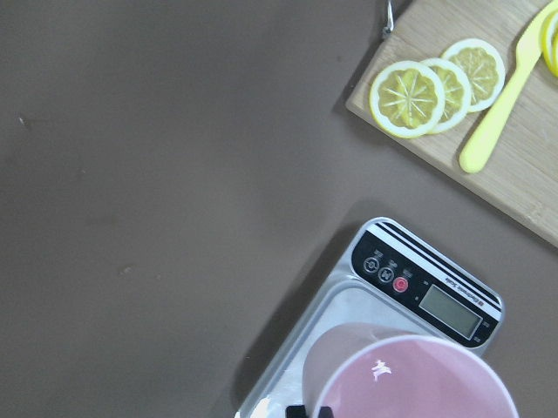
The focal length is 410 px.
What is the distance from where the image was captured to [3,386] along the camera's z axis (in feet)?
0.983

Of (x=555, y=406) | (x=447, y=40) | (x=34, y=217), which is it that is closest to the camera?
(x=34, y=217)

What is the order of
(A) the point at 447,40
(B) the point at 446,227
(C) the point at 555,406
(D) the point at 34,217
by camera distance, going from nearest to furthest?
(D) the point at 34,217 → (A) the point at 447,40 → (B) the point at 446,227 → (C) the point at 555,406

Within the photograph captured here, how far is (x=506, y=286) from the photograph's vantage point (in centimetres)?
35.5

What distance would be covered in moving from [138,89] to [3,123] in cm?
9.8

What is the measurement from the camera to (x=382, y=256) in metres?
0.315

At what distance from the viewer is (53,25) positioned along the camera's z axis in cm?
29.1

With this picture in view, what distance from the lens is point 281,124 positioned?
319 millimetres

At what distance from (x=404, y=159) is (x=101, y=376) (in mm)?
295

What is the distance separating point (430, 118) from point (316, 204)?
0.357 ft

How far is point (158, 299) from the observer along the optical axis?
313 mm

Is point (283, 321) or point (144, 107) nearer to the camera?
point (144, 107)

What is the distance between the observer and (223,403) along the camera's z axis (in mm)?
325

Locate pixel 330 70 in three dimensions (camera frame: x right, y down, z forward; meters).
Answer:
(0.040, -0.112, 0.322)

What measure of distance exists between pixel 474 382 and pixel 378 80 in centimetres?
21.2

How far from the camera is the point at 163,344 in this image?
315 millimetres

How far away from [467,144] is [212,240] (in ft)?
0.700

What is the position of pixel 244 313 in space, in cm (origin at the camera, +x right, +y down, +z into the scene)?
(-2.8, 8.2, 32.3)

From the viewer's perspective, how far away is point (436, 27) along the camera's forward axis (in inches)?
12.41

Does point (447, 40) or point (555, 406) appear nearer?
point (447, 40)

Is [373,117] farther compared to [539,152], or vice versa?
[539,152]

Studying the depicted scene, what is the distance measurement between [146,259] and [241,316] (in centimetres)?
8.7

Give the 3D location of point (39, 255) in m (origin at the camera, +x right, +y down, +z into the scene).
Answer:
(-0.177, 0.033, 0.299)
